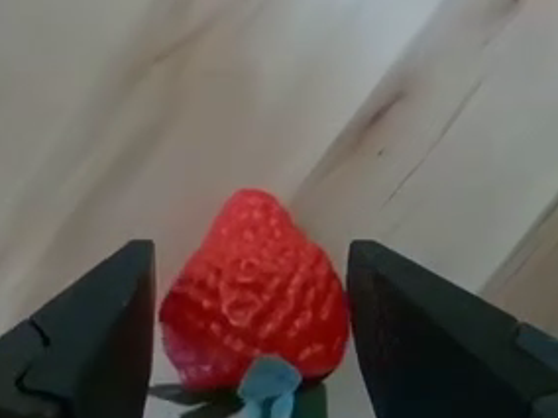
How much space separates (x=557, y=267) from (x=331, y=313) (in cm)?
5.7

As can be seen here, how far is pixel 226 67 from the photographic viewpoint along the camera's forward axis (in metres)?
0.123

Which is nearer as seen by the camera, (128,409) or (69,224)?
(128,409)

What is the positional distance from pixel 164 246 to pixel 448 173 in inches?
2.35

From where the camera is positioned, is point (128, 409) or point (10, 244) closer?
point (128, 409)

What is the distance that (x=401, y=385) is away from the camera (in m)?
0.089

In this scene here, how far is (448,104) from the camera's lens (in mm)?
132

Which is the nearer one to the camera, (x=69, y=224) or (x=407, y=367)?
(x=407, y=367)

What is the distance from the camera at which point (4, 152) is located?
0.383 feet

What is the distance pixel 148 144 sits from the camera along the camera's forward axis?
12.2 cm

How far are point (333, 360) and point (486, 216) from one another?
0.048 metres

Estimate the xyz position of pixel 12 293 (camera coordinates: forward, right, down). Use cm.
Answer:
(12.1, -5.3, 1.7)

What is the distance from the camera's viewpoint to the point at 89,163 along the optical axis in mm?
120

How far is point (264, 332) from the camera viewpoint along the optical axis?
0.107 metres

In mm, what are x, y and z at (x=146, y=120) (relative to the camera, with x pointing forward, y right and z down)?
(121, -26, -17)

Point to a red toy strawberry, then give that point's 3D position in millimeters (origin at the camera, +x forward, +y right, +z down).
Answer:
[254, 316], at (108, -4, 18)

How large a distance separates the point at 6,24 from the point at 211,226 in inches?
2.18

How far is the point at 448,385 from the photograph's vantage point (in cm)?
7.7
